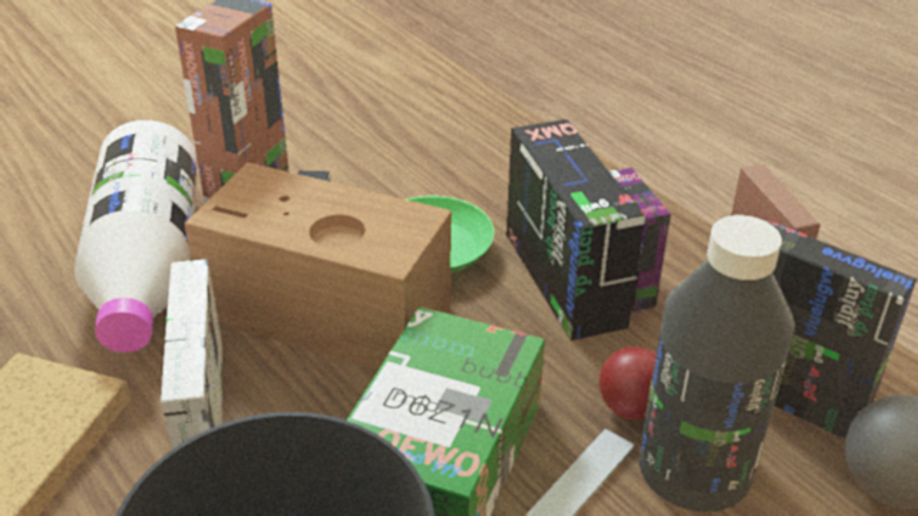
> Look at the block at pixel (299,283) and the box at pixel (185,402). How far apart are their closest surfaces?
1.6 centimetres
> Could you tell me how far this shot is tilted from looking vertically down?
52°
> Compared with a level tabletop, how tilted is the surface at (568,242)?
90°
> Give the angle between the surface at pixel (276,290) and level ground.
90°
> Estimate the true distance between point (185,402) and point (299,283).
11.5 centimetres
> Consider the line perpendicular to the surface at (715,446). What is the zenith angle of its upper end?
90°
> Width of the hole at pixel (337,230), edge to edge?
3.2 centimetres
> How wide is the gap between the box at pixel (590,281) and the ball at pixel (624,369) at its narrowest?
4.2 centimetres
